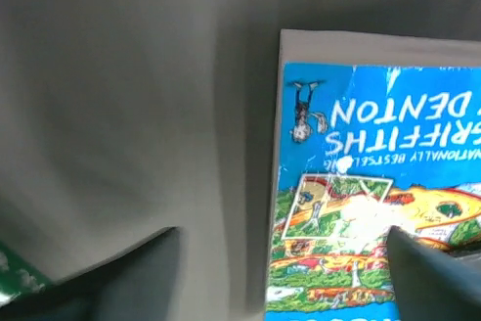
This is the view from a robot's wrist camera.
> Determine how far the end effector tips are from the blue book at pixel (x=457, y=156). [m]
The blue book at pixel (x=457, y=156) is 0.073 m away.
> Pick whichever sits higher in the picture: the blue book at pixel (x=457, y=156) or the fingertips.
In the picture, the blue book at pixel (x=457, y=156) appears higher than the fingertips.
